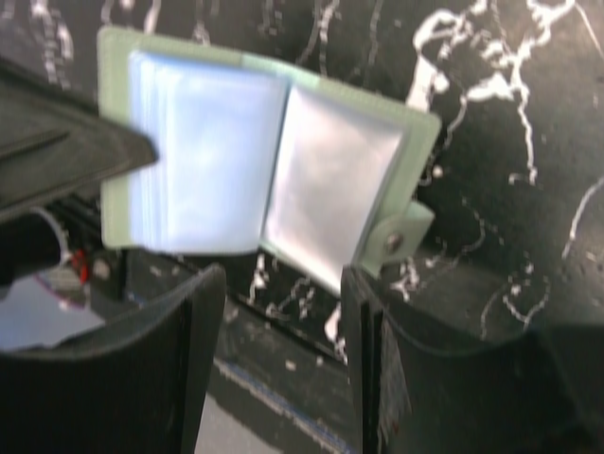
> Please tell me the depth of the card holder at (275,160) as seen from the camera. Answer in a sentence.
The depth is 190 mm.
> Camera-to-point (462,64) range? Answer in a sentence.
The camera is 174 mm from point (462,64).
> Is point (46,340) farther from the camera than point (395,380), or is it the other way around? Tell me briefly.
Point (46,340).
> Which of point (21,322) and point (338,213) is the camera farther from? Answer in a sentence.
Point (21,322) is more distant.
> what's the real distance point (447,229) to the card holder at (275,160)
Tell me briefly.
Estimated: 98 mm.
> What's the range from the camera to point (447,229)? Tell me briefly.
199 mm from the camera.
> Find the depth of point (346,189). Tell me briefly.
Looks like 170 mm.
